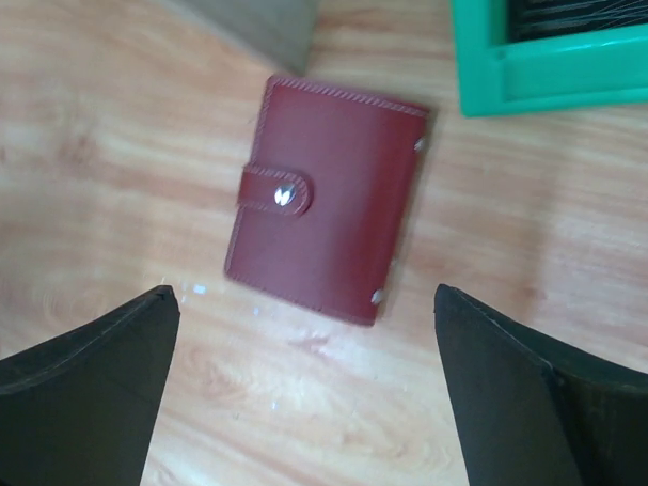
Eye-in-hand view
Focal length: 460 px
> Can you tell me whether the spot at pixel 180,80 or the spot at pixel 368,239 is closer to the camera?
Of the spot at pixel 180,80 and the spot at pixel 368,239, nearest the camera position is the spot at pixel 368,239.
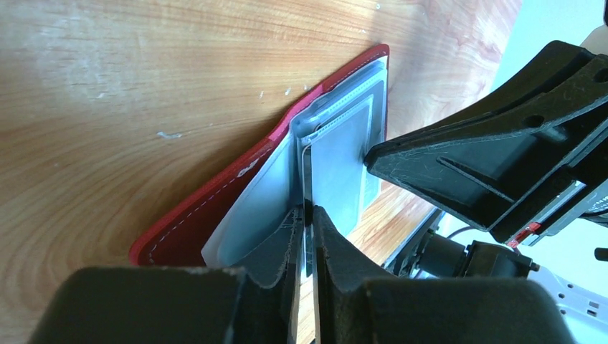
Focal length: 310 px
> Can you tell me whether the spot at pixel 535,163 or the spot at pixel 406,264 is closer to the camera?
Of the spot at pixel 535,163 and the spot at pixel 406,264, nearest the camera position is the spot at pixel 535,163.
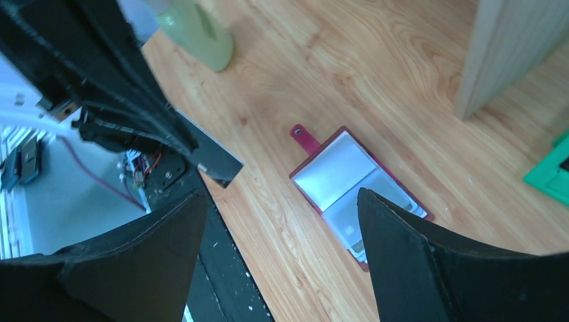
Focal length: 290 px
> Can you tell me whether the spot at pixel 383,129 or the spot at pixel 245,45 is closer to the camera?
Of the spot at pixel 383,129 and the spot at pixel 245,45, nearest the camera position is the spot at pixel 383,129.
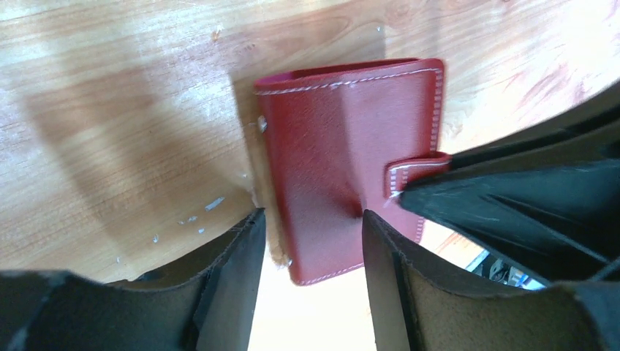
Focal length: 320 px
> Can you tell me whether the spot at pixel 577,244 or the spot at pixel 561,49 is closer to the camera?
Of the spot at pixel 577,244 and the spot at pixel 561,49, nearest the camera position is the spot at pixel 577,244.
